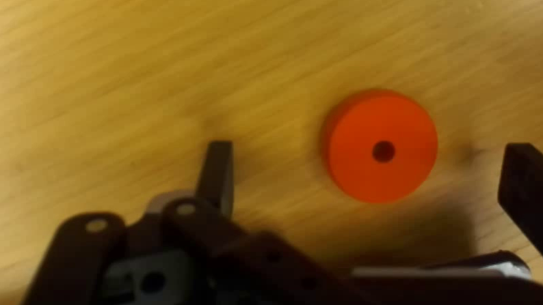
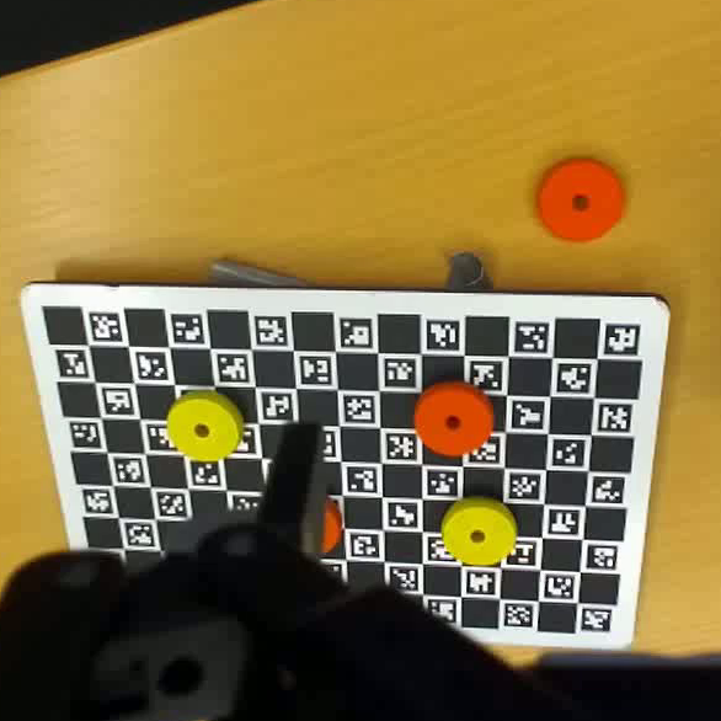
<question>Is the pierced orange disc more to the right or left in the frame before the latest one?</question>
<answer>Right.</answer>
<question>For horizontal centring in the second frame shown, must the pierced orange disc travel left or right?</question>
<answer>Left.</answer>
